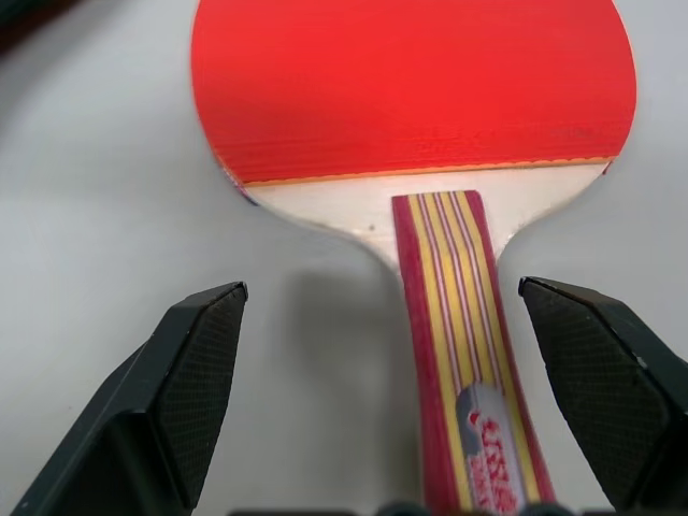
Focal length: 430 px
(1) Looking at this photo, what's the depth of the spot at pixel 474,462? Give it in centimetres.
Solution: About 8.9 cm.
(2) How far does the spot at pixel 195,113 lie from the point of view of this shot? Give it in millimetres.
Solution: Depth: 144 mm.
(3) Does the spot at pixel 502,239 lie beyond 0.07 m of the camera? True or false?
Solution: True.
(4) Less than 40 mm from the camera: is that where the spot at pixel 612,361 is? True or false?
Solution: False.
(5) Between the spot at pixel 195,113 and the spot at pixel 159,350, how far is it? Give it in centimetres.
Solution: That's roughly 10.3 cm.
